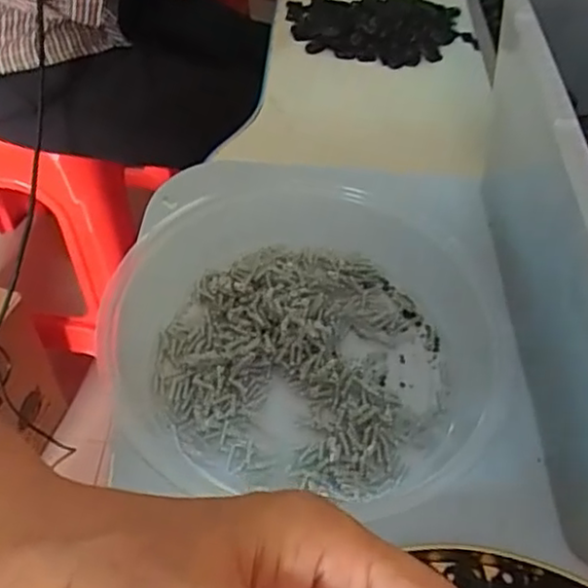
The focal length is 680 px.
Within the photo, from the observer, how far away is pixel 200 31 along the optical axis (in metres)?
0.838

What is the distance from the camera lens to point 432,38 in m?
0.682

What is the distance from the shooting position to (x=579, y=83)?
17.29 inches

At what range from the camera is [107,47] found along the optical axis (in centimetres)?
76.9

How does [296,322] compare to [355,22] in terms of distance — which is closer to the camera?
[296,322]

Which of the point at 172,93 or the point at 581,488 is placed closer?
the point at 581,488

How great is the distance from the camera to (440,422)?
0.339m

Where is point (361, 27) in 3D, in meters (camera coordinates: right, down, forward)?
(0.067, -0.265, 0.658)

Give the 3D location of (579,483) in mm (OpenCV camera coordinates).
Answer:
(133, 87, 321)

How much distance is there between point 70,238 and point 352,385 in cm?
69.4

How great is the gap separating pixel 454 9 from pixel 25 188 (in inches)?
22.52

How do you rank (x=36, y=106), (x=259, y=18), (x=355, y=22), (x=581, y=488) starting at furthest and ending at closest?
(x=259, y=18) → (x=36, y=106) → (x=355, y=22) → (x=581, y=488)

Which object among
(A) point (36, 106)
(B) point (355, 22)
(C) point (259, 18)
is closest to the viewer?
(B) point (355, 22)

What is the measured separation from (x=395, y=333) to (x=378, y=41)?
1.283 feet

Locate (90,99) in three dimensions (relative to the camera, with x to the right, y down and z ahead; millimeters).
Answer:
(-229, -218, 751)

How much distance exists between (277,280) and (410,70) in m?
0.387

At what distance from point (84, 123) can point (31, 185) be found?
0.488 feet

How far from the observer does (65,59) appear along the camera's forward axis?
0.758 m

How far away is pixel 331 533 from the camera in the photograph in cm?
18.2

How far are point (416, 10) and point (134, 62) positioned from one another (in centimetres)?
31.4

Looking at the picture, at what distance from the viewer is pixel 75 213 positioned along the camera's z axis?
90.2cm

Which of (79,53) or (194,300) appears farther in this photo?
(79,53)

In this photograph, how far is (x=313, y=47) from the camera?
2.214 ft
